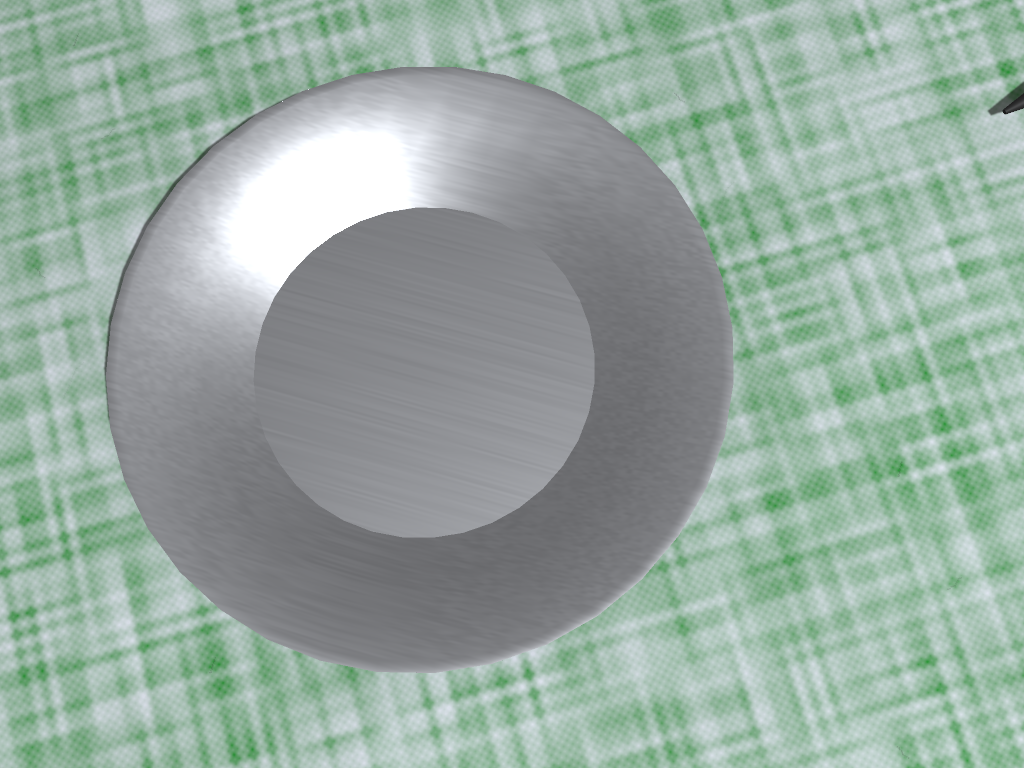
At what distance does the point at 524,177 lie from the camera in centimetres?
41.1

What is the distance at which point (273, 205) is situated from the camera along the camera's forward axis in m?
0.411

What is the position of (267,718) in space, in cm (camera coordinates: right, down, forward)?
(-6.9, 9.4, 38.4)

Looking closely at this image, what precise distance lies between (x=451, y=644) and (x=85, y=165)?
19.2cm

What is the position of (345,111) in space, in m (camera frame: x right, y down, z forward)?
(-0.050, -0.082, 0.411)

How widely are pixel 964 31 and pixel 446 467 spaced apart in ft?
0.698

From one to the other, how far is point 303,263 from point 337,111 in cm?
4.7

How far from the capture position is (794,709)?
380 mm

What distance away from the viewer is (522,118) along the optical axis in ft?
1.340

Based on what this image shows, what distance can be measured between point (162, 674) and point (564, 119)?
7.83 inches

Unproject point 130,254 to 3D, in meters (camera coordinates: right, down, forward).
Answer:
(-0.118, -0.040, 0.421)

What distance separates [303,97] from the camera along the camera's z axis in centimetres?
40.9

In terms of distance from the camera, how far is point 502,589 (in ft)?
1.239

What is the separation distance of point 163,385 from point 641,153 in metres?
0.155

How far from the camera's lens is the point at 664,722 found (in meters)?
0.380

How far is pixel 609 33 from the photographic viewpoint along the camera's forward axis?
0.433m

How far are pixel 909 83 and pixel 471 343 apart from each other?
0.160 m

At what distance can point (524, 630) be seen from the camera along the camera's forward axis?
1.210 feet
